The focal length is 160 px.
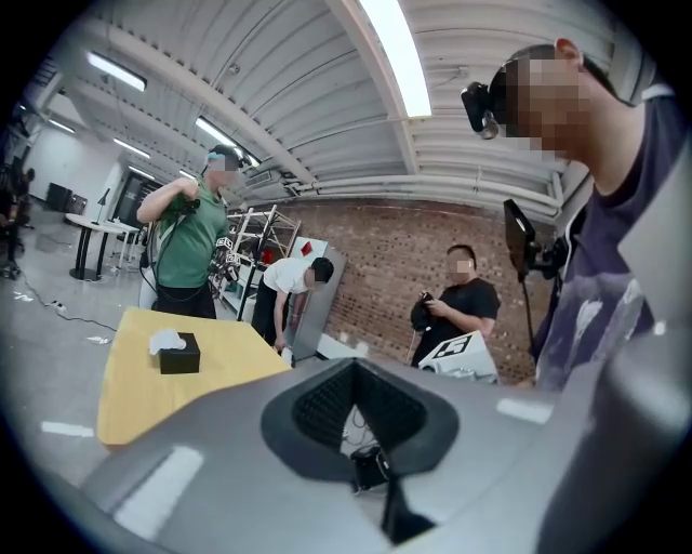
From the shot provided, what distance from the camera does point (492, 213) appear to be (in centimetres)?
150.9

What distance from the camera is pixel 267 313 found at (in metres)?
1.453

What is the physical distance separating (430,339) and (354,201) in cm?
228.9

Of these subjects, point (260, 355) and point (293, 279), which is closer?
point (260, 355)

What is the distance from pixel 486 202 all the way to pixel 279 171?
11.495 ft

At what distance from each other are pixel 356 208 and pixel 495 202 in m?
1.881

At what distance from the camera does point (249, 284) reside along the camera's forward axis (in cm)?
192.7

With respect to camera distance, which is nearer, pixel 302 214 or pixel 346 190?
pixel 346 190

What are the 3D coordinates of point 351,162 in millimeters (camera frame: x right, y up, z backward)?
(36, 1735, -2202)

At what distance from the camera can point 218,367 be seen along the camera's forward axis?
1.323 ft

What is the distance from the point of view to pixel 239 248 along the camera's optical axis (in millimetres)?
2976

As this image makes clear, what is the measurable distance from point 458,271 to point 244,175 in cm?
470.5

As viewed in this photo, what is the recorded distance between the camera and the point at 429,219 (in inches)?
73.74

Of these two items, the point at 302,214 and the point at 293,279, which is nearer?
the point at 293,279

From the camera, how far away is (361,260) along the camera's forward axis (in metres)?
2.204

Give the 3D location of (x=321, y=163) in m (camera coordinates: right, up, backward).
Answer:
(-0.466, 1.879, -2.394)

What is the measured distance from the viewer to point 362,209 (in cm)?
238.1

